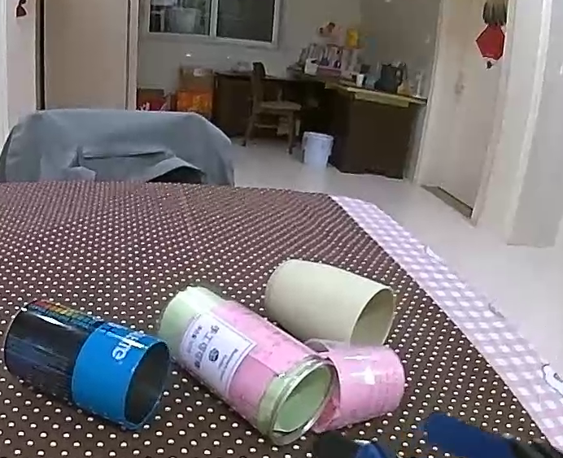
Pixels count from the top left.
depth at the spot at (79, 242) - 0.581 meters
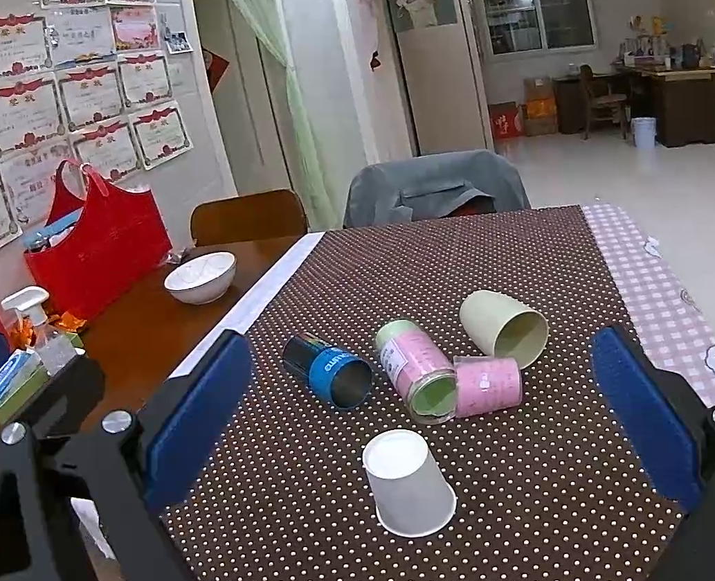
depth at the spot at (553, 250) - 0.694 meters
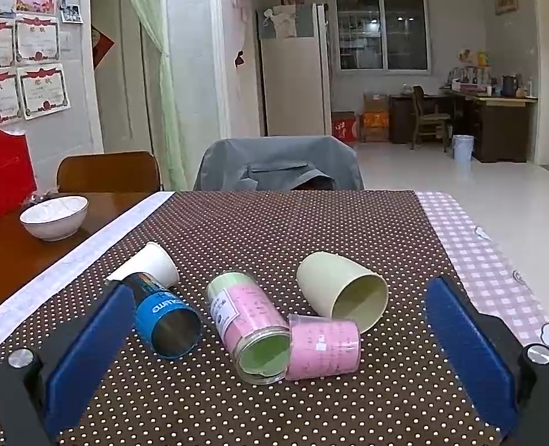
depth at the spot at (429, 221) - 0.647 meters
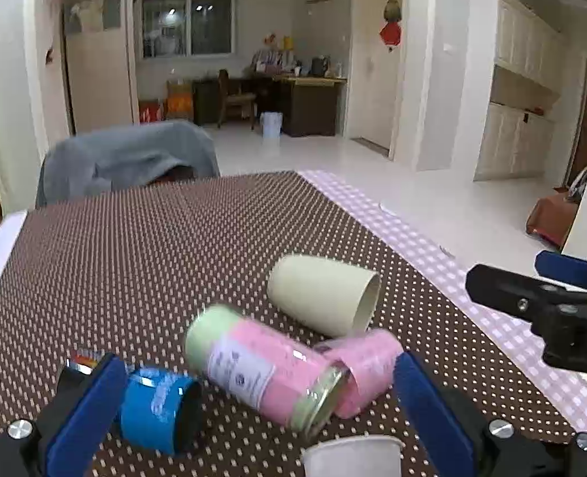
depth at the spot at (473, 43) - 2.700 meters
